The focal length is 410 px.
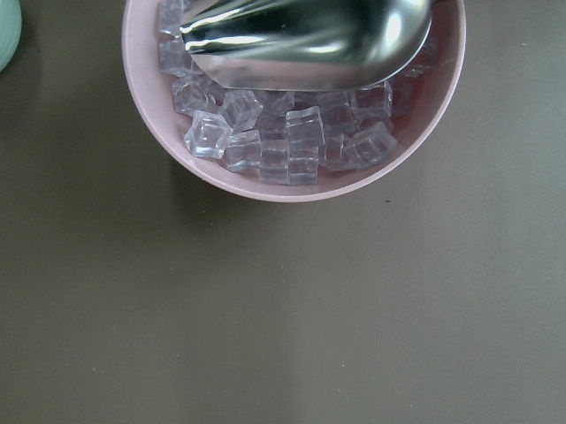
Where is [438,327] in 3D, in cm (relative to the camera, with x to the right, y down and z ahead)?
(12.0, 9.1, 31.8)

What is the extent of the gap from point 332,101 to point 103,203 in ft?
0.679

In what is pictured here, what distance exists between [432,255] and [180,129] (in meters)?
0.212

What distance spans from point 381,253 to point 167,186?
18.2 cm

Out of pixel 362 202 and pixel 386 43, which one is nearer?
pixel 386 43

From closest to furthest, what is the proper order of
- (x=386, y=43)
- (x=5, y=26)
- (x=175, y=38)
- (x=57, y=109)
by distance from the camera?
(x=386, y=43) < (x=175, y=38) < (x=5, y=26) < (x=57, y=109)

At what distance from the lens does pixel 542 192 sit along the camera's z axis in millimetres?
318

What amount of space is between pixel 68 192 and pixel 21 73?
112 millimetres

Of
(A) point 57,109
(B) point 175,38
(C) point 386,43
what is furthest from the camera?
(A) point 57,109

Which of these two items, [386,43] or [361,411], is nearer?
[386,43]

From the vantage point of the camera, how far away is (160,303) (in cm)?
33.3

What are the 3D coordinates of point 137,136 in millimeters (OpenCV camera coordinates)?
(-122, -62, 342)

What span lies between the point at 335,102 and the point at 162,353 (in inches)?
9.38

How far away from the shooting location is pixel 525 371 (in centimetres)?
31.2

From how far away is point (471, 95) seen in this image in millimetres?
324

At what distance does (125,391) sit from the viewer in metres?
0.332

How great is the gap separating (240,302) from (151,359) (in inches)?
3.39

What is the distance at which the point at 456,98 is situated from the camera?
325 millimetres

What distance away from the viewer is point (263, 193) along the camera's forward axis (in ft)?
0.789

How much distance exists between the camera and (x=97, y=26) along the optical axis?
1.143 feet

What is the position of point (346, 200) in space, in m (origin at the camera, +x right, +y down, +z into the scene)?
(0.050, -0.008, 0.327)

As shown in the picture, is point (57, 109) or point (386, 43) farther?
point (57, 109)

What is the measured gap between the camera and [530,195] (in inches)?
12.52
